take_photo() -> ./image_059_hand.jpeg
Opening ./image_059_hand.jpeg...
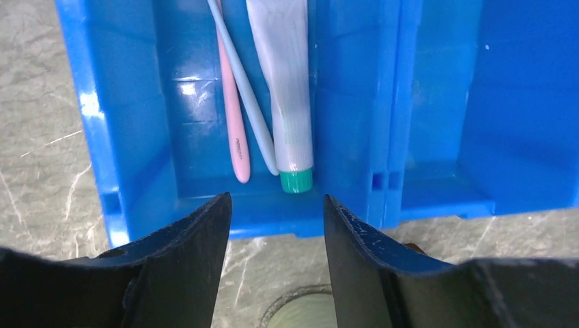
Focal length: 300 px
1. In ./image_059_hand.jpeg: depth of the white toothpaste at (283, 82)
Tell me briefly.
Maybe 0.225 metres.
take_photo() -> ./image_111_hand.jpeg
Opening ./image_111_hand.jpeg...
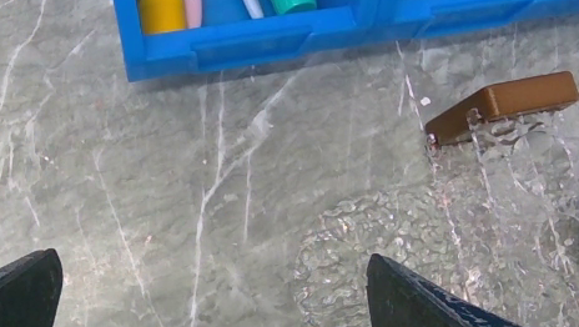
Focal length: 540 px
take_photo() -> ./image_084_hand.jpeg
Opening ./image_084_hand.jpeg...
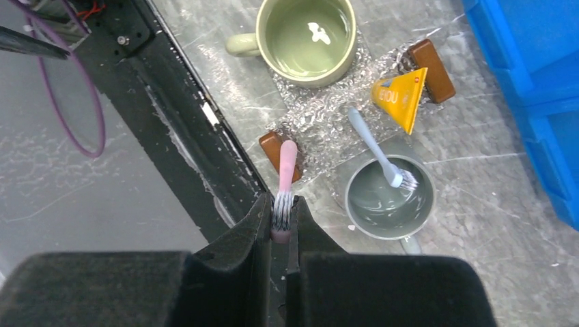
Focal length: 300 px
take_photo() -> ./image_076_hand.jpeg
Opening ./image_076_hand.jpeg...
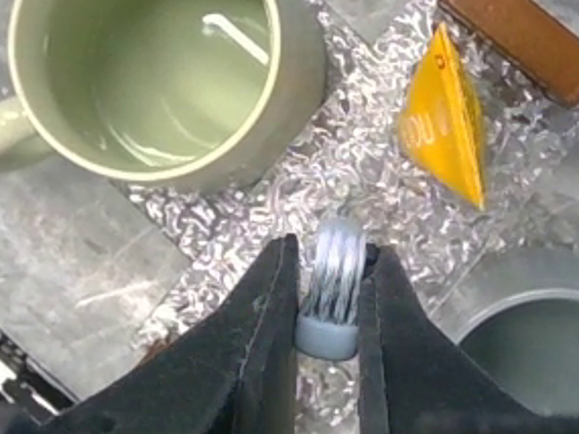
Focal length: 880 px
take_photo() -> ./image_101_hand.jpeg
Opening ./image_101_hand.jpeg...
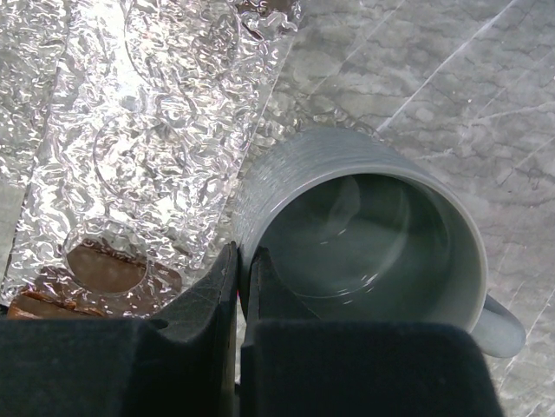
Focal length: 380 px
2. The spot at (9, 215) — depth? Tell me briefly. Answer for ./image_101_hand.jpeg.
It's about 0.215 metres away.
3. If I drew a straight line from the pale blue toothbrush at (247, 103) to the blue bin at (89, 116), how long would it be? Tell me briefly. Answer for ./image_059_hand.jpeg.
Straight line: 0.123 metres.
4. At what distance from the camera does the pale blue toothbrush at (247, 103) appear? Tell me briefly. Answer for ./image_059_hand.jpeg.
Roughly 0.237 metres from the viewpoint.
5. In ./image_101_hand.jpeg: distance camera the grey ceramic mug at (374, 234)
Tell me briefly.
Roughly 0.194 metres from the viewpoint.
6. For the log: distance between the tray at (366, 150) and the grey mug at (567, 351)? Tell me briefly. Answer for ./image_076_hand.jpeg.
Roughly 0.117 metres in a straight line.
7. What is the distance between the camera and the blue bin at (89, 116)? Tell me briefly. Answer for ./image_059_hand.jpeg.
0.132 metres or so.
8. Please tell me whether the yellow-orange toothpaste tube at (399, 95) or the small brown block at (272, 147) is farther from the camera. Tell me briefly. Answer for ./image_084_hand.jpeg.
The small brown block is the farther one.
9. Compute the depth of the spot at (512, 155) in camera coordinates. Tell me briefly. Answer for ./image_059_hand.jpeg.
That's 0.242 metres.
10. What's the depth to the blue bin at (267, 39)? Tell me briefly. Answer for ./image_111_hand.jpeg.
Around 0.329 metres.
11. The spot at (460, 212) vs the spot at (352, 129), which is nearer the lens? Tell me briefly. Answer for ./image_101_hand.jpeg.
That would be the spot at (460, 212).
